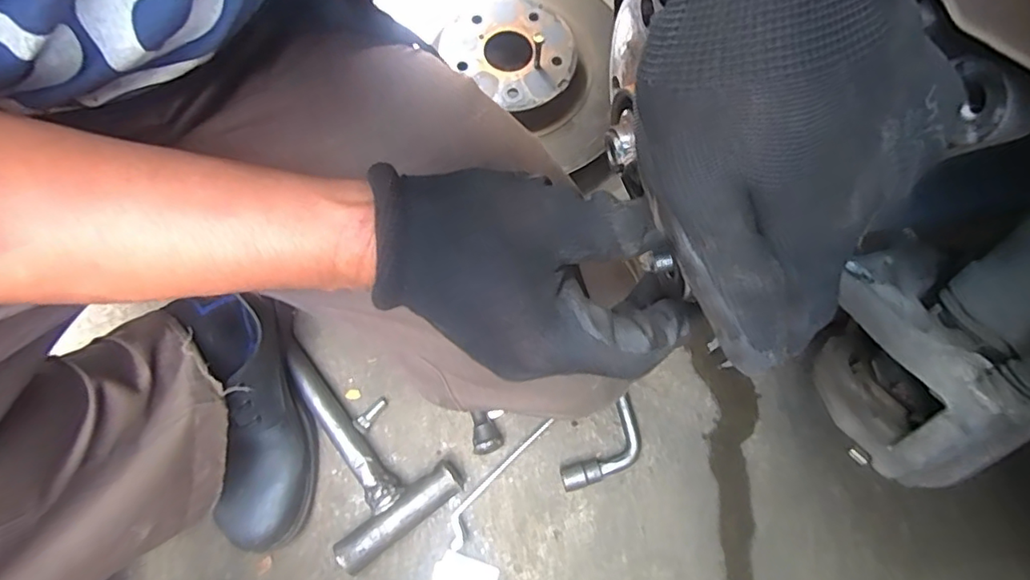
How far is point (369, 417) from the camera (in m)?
0.60
